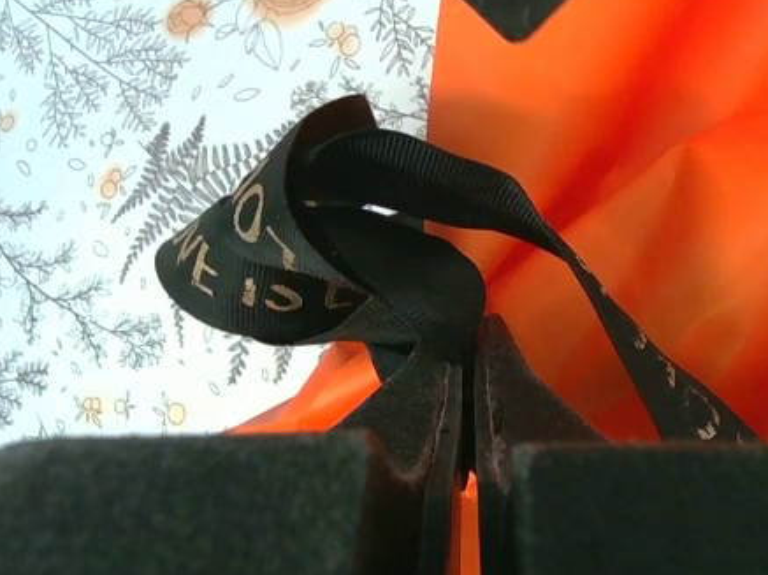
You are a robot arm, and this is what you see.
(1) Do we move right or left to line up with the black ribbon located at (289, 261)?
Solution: left
